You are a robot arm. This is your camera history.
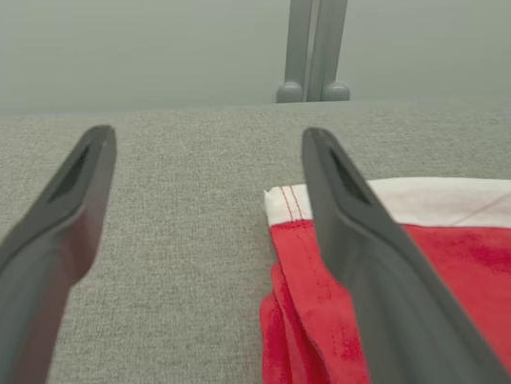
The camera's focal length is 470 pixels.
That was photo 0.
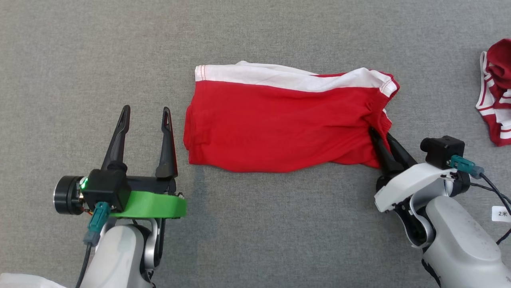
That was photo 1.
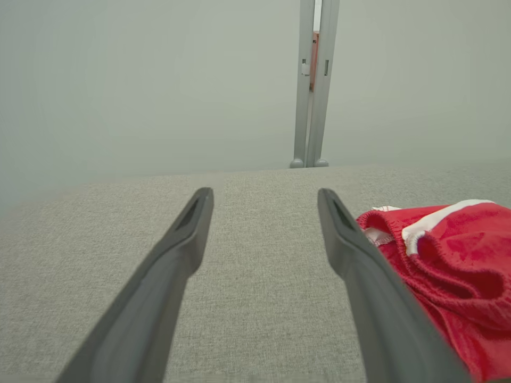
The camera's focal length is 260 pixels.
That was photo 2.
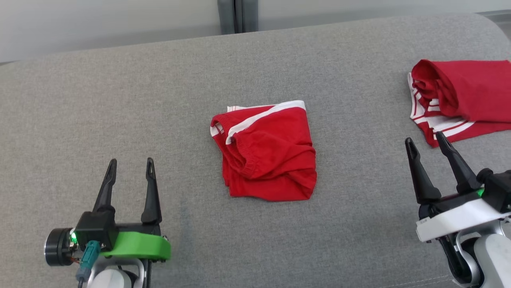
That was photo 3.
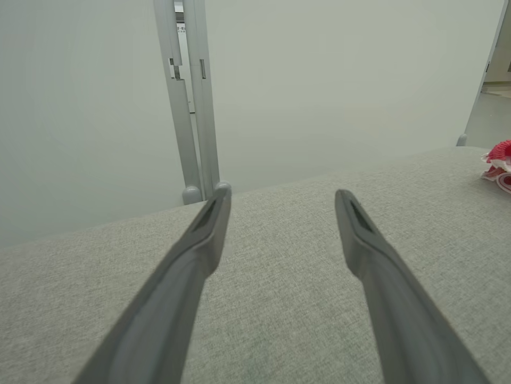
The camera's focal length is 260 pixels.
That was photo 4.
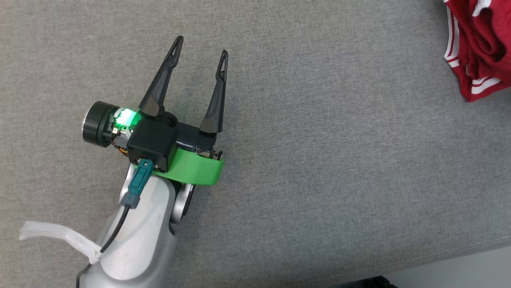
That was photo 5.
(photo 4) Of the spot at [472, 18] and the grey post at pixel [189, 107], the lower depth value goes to the grey post at pixel [189, 107].
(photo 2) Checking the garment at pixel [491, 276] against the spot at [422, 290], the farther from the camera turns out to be the spot at [422, 290].
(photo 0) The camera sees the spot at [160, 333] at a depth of 8.2 inches.
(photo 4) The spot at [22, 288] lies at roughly 7.6 inches from the camera.
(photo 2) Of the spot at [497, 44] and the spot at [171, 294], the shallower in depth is the spot at [171, 294].
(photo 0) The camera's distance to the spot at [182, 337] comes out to 8.2 inches.
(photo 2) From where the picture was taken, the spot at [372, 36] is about 22.5 inches away.
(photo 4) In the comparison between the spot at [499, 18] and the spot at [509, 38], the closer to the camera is the spot at [499, 18].
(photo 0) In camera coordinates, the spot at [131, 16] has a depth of 23.4 inches.
